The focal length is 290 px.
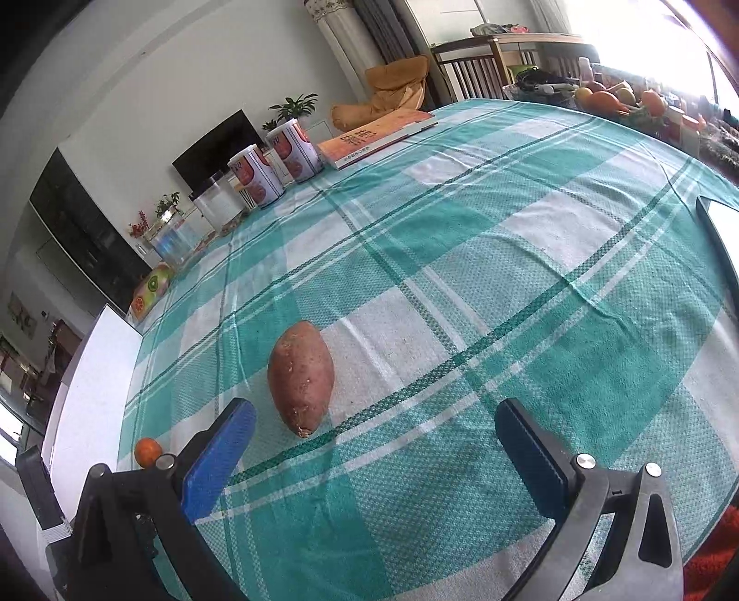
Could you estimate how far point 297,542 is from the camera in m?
0.11

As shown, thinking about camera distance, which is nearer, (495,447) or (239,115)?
(495,447)

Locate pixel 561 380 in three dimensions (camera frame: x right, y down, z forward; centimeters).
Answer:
(8.9, 3.0, 11.2)

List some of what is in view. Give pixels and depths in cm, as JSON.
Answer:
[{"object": "sweet potato", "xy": [301, 377], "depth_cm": 14.1}]

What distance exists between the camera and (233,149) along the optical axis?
7.044ft

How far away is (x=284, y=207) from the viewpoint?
1.403 feet

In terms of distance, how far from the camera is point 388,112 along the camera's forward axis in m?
1.50

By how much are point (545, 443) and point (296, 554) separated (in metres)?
0.13

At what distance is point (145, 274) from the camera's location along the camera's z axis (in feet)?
7.97

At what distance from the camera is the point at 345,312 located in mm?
205

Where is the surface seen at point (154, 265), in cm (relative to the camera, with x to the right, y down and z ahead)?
(-240.6, -58.1, 240.1)

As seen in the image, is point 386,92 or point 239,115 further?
point 239,115

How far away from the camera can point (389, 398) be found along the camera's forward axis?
147 mm

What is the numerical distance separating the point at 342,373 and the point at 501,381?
0.09 meters

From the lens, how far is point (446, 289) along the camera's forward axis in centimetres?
18.0

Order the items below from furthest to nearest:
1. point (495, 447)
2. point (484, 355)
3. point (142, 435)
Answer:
point (142, 435) > point (484, 355) > point (495, 447)

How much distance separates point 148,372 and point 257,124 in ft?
9.06

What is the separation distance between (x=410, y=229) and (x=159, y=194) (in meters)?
3.15
